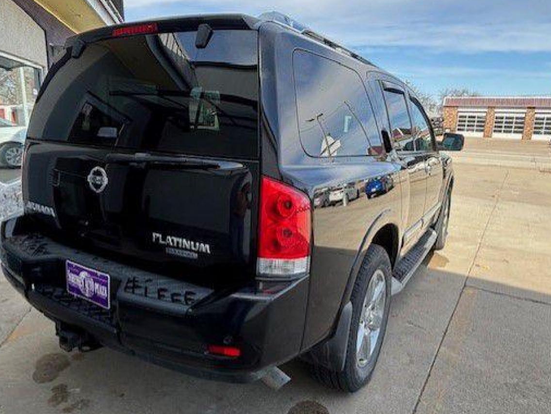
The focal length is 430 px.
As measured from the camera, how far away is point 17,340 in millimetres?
3023

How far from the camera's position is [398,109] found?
3514mm

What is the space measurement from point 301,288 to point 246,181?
0.52 metres

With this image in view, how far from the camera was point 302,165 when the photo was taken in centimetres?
189

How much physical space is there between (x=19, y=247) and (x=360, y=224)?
187 centimetres

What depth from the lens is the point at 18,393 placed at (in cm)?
247

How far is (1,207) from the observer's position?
463 cm

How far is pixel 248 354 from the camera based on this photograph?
175 cm

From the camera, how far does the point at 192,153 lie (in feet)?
6.15

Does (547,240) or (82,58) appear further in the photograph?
(547,240)

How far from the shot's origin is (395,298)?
3.99 metres

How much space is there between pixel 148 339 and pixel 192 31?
4.52 ft

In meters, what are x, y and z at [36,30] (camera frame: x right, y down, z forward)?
(-3.34, -2.47, 5.86)

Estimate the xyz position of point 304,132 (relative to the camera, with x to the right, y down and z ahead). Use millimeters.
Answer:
(131, -342, 1947)

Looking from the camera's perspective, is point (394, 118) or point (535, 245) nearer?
point (394, 118)

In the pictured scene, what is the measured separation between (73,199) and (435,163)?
136 inches

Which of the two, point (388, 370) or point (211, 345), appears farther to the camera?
point (388, 370)

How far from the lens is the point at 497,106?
158 ft

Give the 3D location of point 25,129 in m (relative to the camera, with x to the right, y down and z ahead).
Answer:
(-3.40, -1.05, 5.74)

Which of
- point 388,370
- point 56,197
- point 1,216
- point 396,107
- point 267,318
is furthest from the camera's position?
point 1,216

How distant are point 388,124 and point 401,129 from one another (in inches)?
15.8

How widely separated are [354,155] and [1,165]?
4483 mm

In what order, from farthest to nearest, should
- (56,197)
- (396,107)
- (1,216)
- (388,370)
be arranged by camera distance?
1. (1,216)
2. (396,107)
3. (388,370)
4. (56,197)
